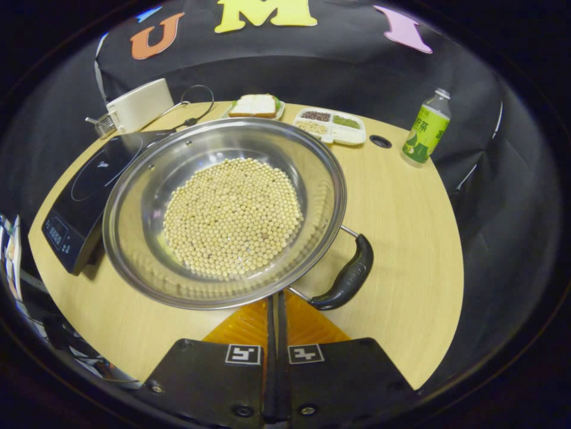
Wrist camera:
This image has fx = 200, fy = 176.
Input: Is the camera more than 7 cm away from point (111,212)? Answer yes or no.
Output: yes
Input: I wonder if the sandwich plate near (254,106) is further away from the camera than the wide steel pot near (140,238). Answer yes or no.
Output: yes
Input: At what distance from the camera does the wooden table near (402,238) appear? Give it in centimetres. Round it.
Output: 23 cm
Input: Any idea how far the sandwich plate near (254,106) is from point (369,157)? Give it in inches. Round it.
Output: 12 in
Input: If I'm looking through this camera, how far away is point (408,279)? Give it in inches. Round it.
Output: 8 in
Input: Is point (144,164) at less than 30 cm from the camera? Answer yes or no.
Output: yes
